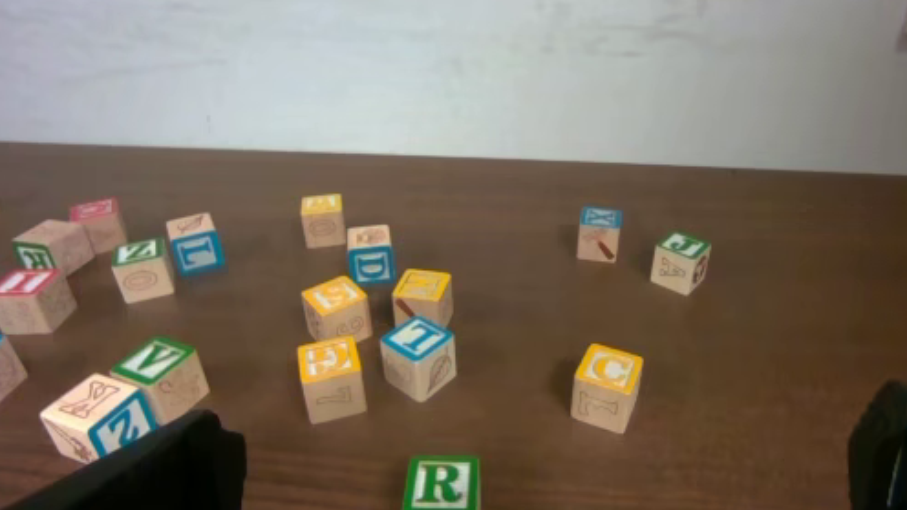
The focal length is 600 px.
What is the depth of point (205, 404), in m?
0.324
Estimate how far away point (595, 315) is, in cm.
39.9
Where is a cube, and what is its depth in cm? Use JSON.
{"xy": [608, 375], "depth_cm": 30.7}
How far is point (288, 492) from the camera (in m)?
0.277
